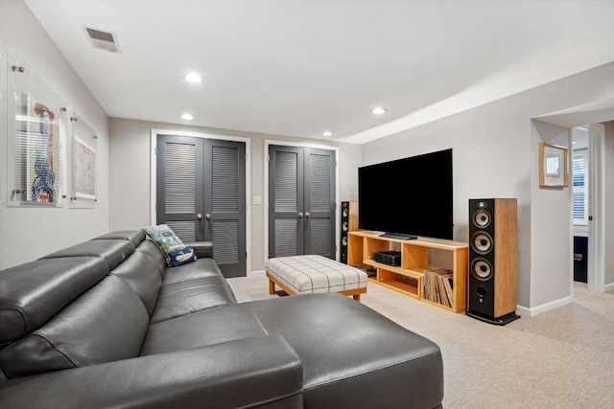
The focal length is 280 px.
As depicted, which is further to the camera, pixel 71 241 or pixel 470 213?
pixel 470 213

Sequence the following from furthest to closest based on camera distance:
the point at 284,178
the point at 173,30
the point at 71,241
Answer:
the point at 284,178, the point at 71,241, the point at 173,30

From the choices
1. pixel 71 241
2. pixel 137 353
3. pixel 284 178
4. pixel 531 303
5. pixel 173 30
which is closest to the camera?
pixel 137 353

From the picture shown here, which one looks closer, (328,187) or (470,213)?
(470,213)

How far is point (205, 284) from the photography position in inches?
83.3

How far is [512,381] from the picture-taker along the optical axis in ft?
5.76

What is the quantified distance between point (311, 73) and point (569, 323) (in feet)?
10.7

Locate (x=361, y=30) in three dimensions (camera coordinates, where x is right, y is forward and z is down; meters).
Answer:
(0.35, 1.83, -1.13)

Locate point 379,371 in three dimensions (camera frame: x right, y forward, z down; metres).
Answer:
(0.28, 1.08, 0.63)

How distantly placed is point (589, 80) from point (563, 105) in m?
0.23

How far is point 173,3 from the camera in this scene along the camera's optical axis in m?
1.58

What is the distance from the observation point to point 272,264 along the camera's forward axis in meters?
3.26

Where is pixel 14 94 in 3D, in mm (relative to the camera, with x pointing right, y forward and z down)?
(-1475, 1429, -557)

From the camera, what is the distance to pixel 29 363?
72cm

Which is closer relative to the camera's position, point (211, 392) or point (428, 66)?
point (211, 392)

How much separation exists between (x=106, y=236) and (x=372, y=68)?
2556mm

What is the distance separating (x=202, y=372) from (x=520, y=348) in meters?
2.47

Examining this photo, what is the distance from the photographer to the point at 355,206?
4.75m

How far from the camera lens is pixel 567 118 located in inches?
107

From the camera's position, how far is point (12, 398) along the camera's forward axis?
2.04 ft

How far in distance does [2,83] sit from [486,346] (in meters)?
3.39

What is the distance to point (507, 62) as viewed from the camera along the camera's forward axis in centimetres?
223

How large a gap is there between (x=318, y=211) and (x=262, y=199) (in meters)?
1.02
